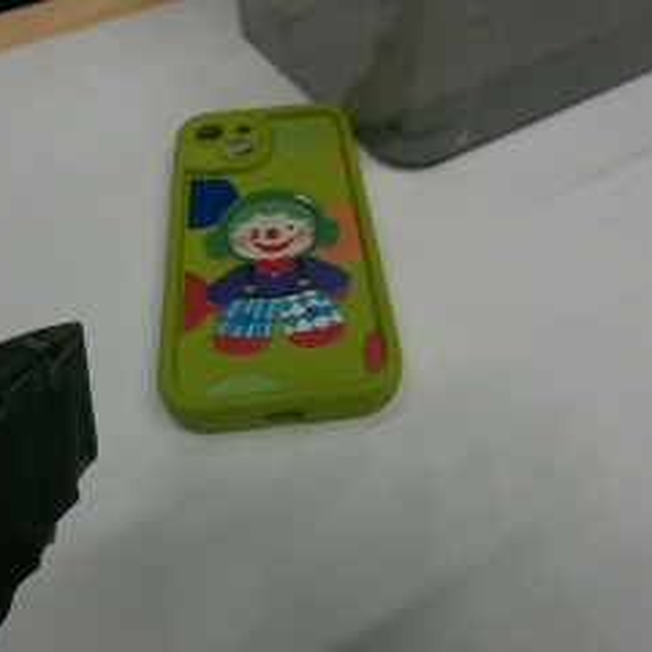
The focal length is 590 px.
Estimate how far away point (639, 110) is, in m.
0.271
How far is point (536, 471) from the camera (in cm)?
17.1
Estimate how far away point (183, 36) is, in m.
0.329
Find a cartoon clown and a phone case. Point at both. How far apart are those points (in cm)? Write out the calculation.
Cartoon clown: pixel (283, 289), depth: about 20.2 cm
Phone case: pixel (281, 354), depth: about 18.6 cm
Gap across the image: about 2.2 cm
Depth gap = 20.2 - 18.6 = 1.6 cm
Straight-line distance = sqrt(gap across the image^2 + depth gap^2) = sqrt(2.2^2 + 1.6^2) = 2.7 cm
